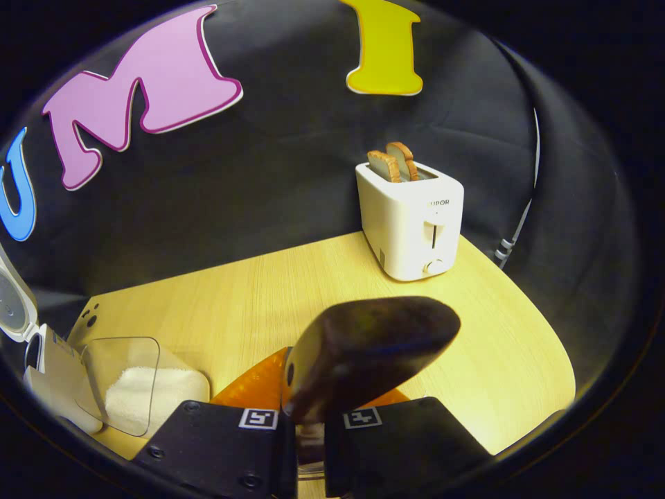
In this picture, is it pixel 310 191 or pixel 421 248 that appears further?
pixel 310 191

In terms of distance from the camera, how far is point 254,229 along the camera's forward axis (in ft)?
1.376

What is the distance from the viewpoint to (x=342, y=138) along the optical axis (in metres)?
0.336

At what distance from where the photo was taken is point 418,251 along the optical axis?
30.4cm

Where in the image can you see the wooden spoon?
[368,346]

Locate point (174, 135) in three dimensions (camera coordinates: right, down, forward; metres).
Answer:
(-0.220, -0.194, 0.221)

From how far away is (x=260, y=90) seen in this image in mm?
226

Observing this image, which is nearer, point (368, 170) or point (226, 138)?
point (226, 138)

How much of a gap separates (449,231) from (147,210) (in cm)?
49.8

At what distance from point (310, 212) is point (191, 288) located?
31.9 centimetres

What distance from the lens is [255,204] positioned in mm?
377

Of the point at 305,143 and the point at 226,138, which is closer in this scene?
the point at 226,138

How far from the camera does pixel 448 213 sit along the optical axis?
27.2cm

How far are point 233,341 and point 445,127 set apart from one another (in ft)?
1.899

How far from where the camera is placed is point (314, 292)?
36.5 centimetres

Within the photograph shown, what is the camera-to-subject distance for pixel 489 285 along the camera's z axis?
12.01 inches

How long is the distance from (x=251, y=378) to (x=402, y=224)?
10.25 inches

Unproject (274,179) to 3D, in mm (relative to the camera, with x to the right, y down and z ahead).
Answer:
(-95, -137, 354)
